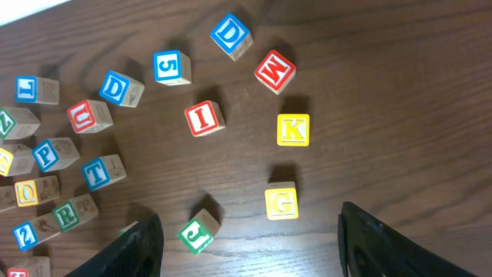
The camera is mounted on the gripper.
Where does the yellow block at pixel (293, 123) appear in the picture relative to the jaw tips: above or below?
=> Above.
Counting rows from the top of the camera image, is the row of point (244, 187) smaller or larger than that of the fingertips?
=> Smaller.
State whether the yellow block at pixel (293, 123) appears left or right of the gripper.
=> Right.
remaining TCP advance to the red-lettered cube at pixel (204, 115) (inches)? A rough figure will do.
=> 7 in.
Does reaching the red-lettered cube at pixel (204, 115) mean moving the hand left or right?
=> Left.
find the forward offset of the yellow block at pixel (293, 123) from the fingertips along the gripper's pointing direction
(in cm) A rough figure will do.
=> 15 cm.
